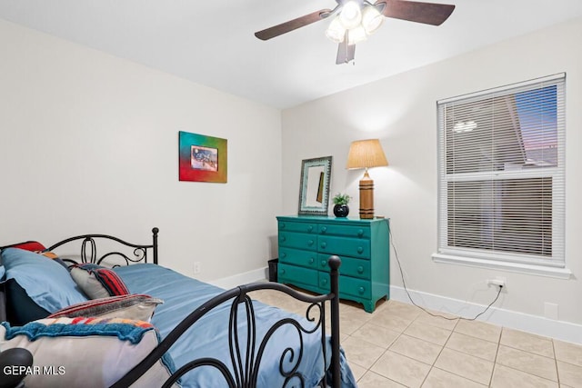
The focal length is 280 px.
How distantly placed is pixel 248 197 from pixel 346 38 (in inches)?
93.9

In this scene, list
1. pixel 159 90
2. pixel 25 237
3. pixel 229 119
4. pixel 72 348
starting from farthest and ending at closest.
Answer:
pixel 229 119 → pixel 159 90 → pixel 25 237 → pixel 72 348

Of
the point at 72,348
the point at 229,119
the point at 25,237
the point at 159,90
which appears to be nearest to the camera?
the point at 72,348

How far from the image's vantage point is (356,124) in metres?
3.37

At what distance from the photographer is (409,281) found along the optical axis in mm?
2959

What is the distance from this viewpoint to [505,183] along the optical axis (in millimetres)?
2494

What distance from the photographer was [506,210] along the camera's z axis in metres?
2.49

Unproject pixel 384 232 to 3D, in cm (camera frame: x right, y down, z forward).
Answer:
(100, 41, 299)

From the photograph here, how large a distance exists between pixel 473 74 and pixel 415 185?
1.13 meters

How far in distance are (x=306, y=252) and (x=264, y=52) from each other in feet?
6.96

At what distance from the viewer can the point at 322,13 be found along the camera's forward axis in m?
1.61

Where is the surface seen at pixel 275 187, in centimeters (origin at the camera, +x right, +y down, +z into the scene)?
(-22, -9, 410)

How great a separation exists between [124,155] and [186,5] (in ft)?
4.74

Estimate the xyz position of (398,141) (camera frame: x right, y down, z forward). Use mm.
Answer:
(1168, -572, 3035)

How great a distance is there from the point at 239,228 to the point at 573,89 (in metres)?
3.41

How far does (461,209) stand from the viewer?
273 centimetres

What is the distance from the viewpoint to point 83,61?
2.38 m

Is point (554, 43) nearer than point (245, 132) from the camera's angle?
Yes

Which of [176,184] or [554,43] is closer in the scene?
[554,43]

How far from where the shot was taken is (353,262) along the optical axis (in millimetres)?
2838

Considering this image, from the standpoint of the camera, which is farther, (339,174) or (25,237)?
(339,174)

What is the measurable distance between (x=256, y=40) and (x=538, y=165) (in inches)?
101

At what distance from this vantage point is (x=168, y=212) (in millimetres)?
2953
